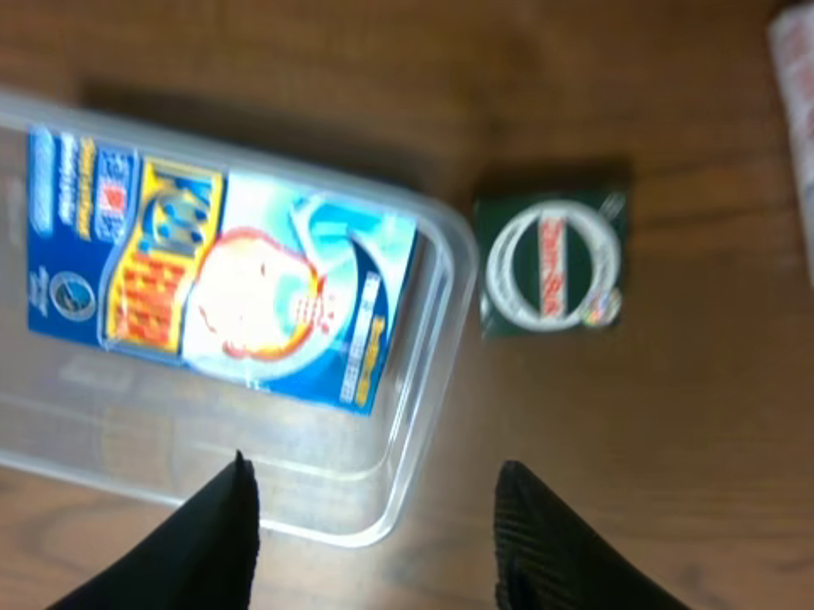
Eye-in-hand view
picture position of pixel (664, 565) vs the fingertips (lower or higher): Lower.
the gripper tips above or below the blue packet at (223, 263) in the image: Below.
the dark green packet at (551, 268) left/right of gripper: Right.
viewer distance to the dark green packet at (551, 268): 24 cm.
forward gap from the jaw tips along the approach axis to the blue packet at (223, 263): 15 cm.
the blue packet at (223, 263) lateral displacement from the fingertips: Left: 7 cm.
